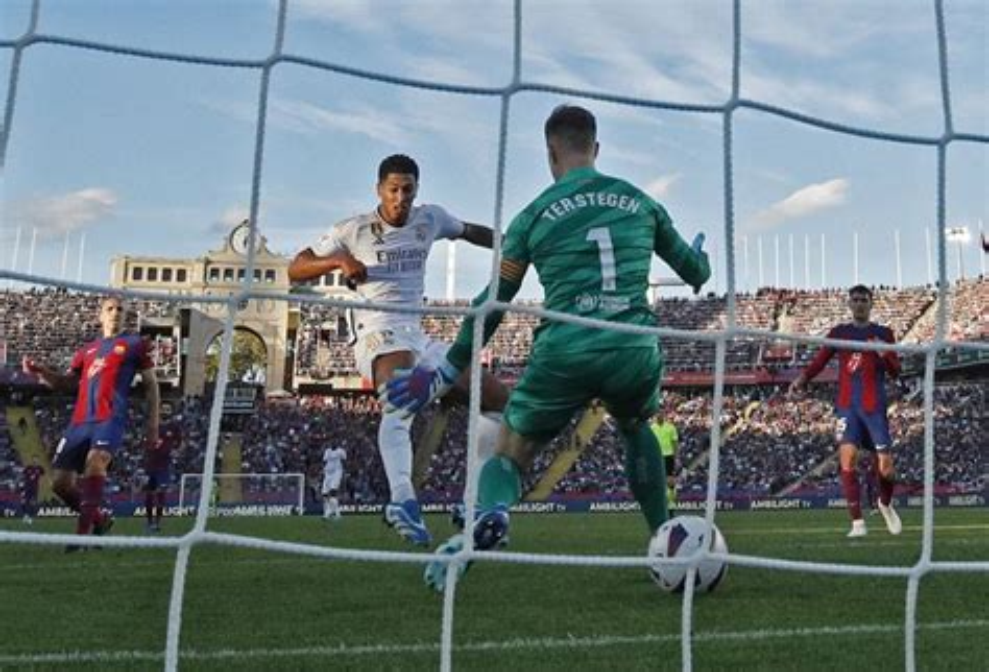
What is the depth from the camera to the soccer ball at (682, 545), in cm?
413.3
